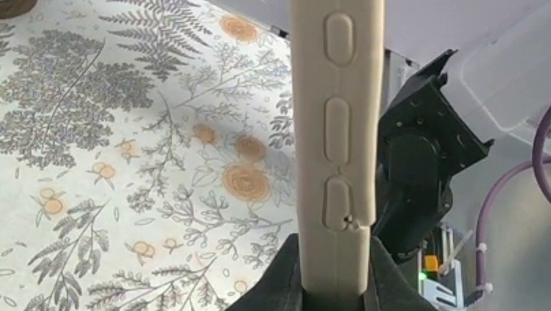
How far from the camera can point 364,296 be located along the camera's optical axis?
0.102 meters

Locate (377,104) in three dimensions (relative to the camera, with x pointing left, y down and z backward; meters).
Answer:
(-0.015, -0.008, -0.086)

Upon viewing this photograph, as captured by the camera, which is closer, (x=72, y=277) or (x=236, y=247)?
(x=72, y=277)

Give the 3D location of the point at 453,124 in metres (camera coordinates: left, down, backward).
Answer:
(-0.114, -0.020, -0.365)

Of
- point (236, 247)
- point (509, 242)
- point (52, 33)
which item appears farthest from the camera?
point (509, 242)

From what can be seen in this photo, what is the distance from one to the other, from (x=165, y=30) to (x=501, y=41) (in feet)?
1.091

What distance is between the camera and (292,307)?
0.096m

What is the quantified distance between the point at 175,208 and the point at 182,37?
20.9 centimetres

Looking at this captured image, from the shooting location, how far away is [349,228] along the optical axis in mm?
97

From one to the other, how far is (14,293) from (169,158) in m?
0.152

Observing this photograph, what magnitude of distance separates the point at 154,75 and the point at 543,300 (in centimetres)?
39.7

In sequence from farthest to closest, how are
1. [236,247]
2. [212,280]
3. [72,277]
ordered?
1. [236,247]
2. [212,280]
3. [72,277]

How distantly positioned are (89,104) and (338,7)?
413 mm

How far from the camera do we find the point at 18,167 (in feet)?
1.310

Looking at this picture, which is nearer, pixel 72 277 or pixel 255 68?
pixel 72 277

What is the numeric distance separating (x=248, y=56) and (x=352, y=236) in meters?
0.509

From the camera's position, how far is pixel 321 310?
10.5 cm

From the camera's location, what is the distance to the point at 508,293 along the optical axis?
48.9 centimetres

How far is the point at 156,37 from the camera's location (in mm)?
554

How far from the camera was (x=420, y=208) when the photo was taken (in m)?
0.401

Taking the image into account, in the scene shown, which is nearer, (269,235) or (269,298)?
(269,298)

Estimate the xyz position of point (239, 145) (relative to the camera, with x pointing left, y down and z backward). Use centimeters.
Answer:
(2.8, -0.8, -49.4)

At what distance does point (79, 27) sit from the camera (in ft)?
1.712
